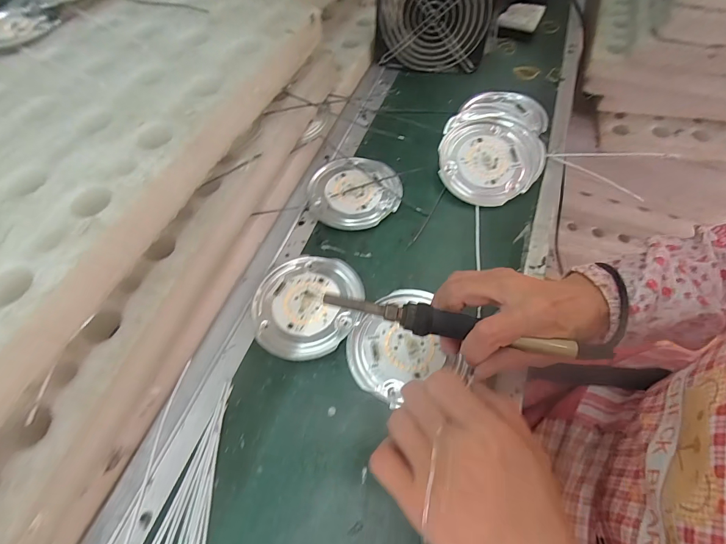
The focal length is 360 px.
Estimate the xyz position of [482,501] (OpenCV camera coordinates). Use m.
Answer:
(0.060, 0.115, 0.181)

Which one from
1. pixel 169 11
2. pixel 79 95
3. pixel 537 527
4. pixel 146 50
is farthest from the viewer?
pixel 169 11

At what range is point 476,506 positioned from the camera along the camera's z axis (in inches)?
7.11

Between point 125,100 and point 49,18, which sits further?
point 49,18

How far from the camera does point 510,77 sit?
50.6 centimetres

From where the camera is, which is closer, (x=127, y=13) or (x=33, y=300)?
(x=33, y=300)

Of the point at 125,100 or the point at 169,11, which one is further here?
the point at 169,11

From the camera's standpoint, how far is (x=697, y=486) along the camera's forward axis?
0.192m

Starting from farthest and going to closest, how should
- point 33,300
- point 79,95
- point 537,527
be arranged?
point 79,95, point 33,300, point 537,527

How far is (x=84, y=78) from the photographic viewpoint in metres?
0.328

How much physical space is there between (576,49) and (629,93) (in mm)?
138

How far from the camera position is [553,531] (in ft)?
0.580

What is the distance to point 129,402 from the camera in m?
0.268

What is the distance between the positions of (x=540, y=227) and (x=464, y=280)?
0.558 ft

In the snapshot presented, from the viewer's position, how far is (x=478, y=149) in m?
0.408

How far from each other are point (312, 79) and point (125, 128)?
218mm

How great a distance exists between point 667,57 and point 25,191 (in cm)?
76.4

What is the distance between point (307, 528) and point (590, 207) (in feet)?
3.035

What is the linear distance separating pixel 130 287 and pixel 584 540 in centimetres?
41.4

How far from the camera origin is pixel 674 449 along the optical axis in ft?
0.730

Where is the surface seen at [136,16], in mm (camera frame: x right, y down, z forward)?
(-242, -273, 385)

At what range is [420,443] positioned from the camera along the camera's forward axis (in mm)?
205

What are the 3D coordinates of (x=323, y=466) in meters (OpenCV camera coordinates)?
(-0.031, 0.151, 0.279)
